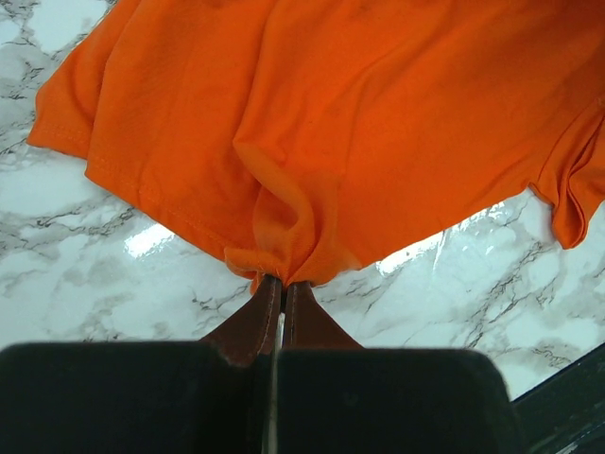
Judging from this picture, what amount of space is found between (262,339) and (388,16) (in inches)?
11.96

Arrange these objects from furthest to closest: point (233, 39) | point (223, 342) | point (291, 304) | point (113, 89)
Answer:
point (233, 39) → point (113, 89) → point (291, 304) → point (223, 342)

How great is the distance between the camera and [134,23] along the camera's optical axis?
0.833 ft

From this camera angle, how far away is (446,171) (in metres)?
0.311

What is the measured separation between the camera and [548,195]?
320mm

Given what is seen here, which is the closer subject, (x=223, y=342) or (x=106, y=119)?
(x=223, y=342)

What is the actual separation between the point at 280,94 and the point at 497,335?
0.280 m

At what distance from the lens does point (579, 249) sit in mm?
337

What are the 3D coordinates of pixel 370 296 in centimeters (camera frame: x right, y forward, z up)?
(5.5, 31.1, -5.5)

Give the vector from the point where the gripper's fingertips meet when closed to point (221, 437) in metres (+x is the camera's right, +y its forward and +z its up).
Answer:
(-0.005, -0.101, -0.008)

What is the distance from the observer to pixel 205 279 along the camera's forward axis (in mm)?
292

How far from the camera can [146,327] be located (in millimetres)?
288

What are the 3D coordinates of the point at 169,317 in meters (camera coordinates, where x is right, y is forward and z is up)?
(-0.106, 0.290, -0.067)

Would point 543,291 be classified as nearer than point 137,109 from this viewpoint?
No

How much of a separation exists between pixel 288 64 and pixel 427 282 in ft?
0.693

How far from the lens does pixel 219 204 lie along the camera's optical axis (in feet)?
0.931

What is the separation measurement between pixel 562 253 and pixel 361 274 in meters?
0.191

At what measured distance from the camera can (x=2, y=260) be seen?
0.272 meters

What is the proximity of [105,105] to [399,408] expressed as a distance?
29.1 cm

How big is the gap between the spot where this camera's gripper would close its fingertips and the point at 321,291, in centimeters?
16.0

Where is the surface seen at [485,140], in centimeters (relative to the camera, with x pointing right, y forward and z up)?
(15.5, 31.5, 7.8)

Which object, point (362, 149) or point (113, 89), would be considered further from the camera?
point (362, 149)

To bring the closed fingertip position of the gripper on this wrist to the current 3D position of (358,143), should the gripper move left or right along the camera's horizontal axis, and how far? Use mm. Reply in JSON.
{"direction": "right", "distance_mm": 50}

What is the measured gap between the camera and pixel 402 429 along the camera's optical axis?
0.029m

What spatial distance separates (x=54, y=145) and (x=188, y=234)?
0.370ft

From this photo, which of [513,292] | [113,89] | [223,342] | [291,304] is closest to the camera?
[223,342]

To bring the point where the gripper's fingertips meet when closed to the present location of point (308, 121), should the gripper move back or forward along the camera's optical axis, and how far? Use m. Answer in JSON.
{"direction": "forward", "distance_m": 0.140}
